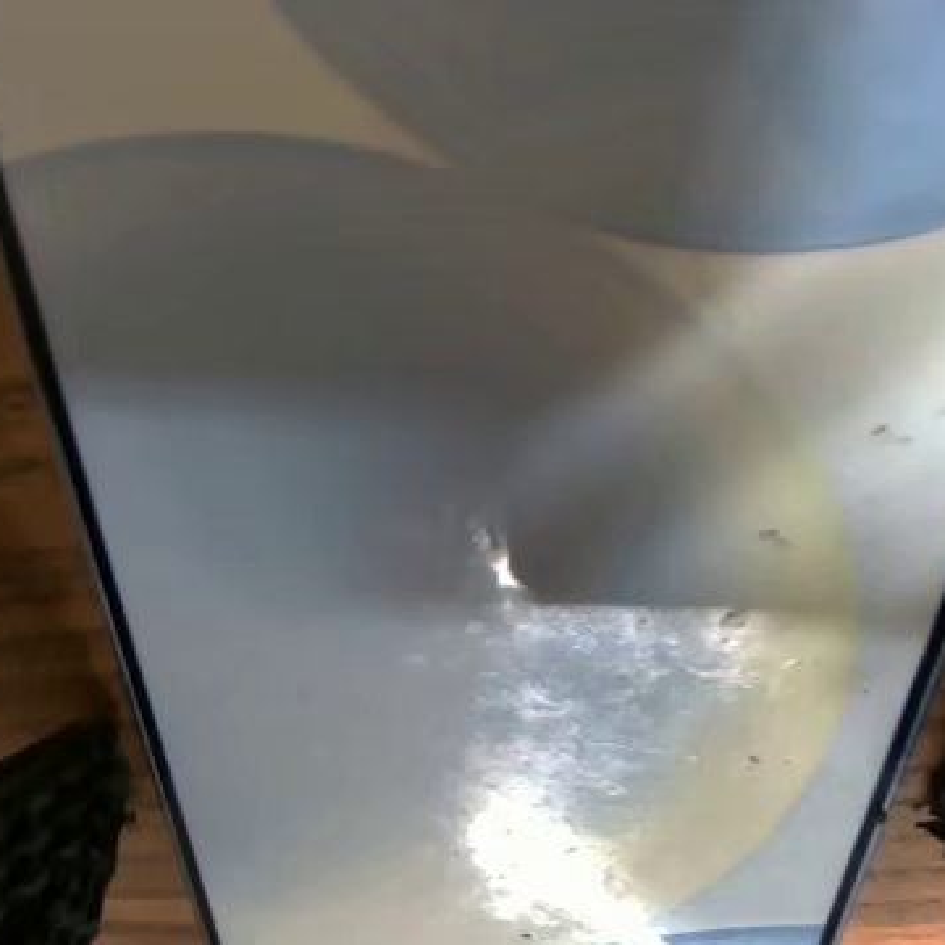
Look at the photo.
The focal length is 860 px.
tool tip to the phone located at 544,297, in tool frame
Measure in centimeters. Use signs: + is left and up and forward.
[-0.4, 5.6, -0.7]
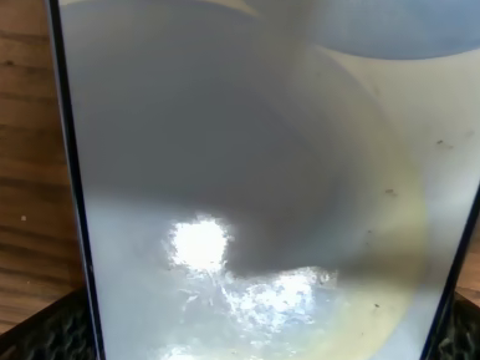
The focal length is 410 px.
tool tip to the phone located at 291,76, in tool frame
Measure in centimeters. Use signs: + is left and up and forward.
[-0.8, 5.8, -0.8]
